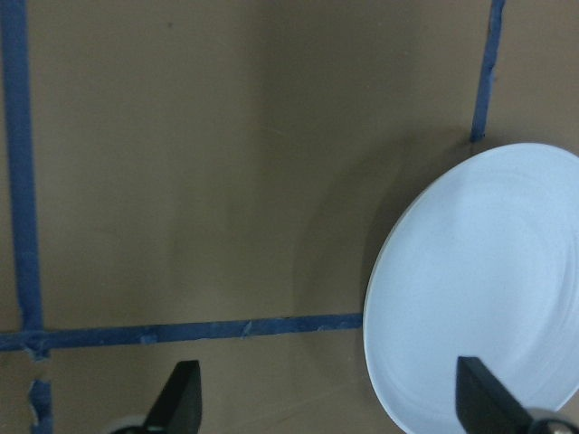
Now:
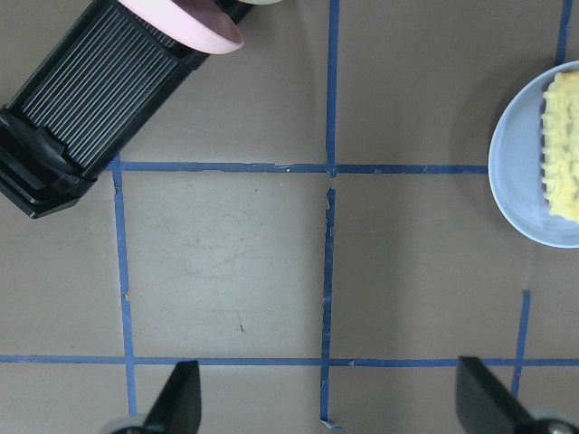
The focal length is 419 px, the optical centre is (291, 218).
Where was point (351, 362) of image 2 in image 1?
out of view
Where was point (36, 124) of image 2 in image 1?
out of view
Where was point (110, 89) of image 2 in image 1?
out of view
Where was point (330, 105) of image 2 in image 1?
[24, 201]
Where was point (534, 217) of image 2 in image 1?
[432, 395]
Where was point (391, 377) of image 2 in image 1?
out of view
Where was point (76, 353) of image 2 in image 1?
out of view
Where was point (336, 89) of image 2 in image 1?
[37, 166]
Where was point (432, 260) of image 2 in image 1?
out of view
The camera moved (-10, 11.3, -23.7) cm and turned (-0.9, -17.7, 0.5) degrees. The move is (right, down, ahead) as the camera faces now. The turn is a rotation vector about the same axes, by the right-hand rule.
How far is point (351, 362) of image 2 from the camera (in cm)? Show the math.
Same point in image 1: out of view, so can't triangulate
Depth by eye: about 51.9 cm
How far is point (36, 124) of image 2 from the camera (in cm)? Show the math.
Same point in image 1: out of view, so can't triangulate
Depth by eye: about 44.7 cm
